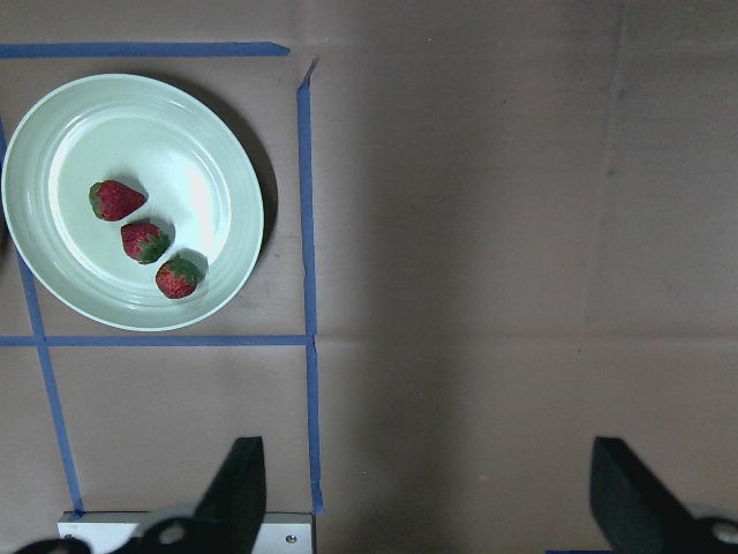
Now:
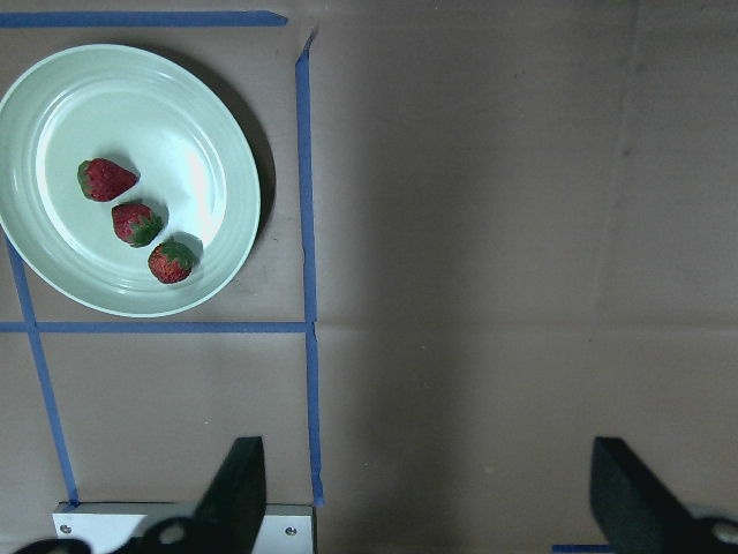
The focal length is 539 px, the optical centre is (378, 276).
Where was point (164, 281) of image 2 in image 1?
[170, 296]
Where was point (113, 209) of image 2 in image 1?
[122, 228]
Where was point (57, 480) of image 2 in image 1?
[62, 490]
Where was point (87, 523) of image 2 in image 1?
[91, 531]
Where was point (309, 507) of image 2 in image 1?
[309, 515]
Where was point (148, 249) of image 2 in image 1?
[155, 266]
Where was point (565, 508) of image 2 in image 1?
[557, 514]
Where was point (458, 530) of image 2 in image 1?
[454, 536]
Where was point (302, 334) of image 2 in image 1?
[303, 346]
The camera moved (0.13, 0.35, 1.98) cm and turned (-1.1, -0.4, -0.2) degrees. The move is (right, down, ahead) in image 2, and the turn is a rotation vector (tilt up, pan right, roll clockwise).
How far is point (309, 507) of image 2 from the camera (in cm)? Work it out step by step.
In image 1: (309, 515)
Lens distortion: small
Without the rotation = (309, 515) rotated by (1.1, 0.4, 0.2) degrees = (313, 502)
Shift in y = 502 - 507 = -5 px, too small to triangulate
Estimated depth ≈ 52.0 cm
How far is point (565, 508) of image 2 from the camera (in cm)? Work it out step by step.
In image 1: (557, 514)
Lens distortion: small
Without the rotation = (557, 514) rotated by (1.1, 0.4, 0.2) degrees = (559, 503)
Shift in x = 559 - 565 = -6 px, too small to triangulate
Estimated depth ≈ 52.4 cm
